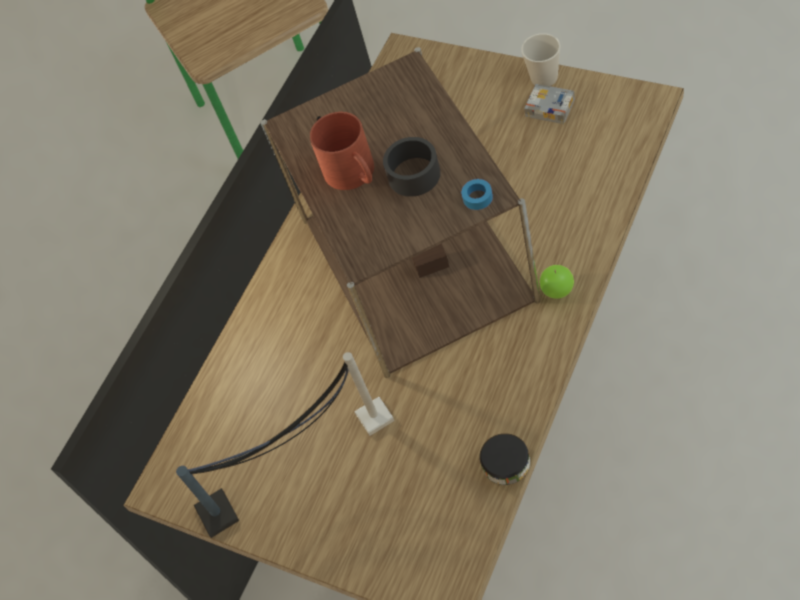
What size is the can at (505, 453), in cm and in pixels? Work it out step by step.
Real span: about 8.9 cm
Edges: (505, 433), (505, 484)
Span in pixels = 484 - 433 = 51 px
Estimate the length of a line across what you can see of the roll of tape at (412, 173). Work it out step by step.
Real span: about 10.6 cm
Edges: (404, 138), (418, 195)
Span in pixels = sqrt((418 - 404)^2 + (195 - 138)^2) = 59 px
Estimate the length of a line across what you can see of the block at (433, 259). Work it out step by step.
Real span: about 6.3 cm
Edges: (415, 266), (446, 255)
Span in pixels = sqrt((446 - 415)^2 + (266 - 255)^2) = 33 px
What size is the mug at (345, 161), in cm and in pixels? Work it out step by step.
Real span: about 13.3 cm
Edges: (330, 114), (354, 188)
Span in pixels = sqrt((354 - 330)^2 + (188 - 114)^2) = 78 px
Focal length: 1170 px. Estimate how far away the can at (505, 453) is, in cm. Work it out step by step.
Depth = focal length * real span / span in pixels = 1170 * 8.9 / 51 = 204.2 cm
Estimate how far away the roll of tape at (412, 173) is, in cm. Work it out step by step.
Depth = focal length * real span / span in pixels = 1170 * 10.6 / 59 = 210.2 cm
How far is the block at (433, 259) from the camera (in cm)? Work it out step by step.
Depth = focal length * real span / span in pixels = 1170 * 6.3 / 33 = 223.4 cm
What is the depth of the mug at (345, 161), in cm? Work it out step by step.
Depth = focal length * real span / span in pixels = 1170 * 13.3 / 78 = 199.5 cm
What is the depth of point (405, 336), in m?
2.199
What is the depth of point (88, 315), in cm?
345.7
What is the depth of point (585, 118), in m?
2.409
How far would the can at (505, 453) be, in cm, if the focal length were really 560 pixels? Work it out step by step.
Depth = focal length * real span / span in pixels = 560 * 8.9 / 51 = 97.7 cm
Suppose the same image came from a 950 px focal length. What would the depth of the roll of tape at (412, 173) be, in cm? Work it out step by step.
Depth = focal length * real span / span in pixels = 950 * 10.6 / 59 = 170.7 cm
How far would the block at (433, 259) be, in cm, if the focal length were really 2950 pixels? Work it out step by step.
Depth = focal length * real span / span in pixels = 2950 * 6.3 / 33 = 563.2 cm
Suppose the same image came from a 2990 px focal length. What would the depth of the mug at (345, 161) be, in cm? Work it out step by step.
Depth = focal length * real span / span in pixels = 2990 * 13.3 / 78 = 509.8 cm
